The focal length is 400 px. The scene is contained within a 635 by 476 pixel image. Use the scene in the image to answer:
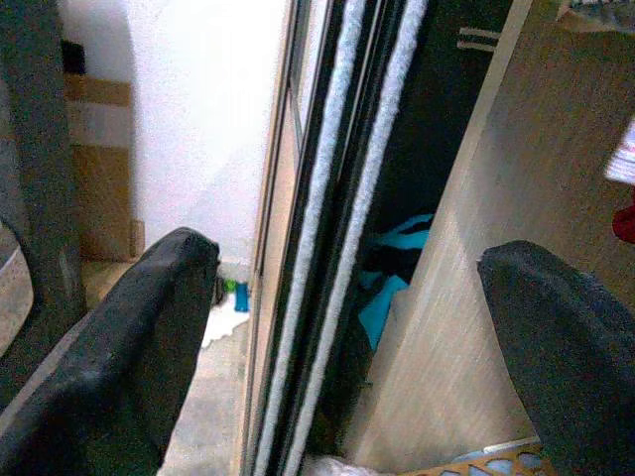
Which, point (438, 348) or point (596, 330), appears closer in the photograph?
point (596, 330)

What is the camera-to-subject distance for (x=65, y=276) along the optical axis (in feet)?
3.231

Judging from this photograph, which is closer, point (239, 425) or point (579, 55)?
point (579, 55)

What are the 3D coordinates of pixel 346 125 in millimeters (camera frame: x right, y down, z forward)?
(19, -71, 263)

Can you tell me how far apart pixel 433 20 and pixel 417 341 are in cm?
31.6

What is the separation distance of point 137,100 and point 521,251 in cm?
114.5

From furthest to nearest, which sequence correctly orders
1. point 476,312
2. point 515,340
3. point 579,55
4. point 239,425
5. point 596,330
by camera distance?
point 239,425
point 476,312
point 579,55
point 515,340
point 596,330

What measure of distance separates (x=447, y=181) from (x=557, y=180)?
9.8cm

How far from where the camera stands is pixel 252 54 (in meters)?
1.011

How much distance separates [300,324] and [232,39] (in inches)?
34.56

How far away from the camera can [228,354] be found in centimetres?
103.7

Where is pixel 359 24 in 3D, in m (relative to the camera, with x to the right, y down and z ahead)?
(0.024, -0.122, 0.234)

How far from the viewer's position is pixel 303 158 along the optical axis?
0.291m

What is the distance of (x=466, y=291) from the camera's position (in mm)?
403

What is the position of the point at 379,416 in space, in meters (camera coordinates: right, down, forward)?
(0.074, 0.221, 0.482)

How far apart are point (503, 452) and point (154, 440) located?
0.587m

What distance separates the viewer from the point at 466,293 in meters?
0.404

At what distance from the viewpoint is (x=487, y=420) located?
1.671 feet

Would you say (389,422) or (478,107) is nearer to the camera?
(478,107)

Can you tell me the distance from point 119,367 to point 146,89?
3.725 ft

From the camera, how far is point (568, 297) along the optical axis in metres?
0.070

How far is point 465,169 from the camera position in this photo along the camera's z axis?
33.9cm

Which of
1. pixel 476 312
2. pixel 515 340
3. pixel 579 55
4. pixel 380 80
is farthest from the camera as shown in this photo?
pixel 476 312
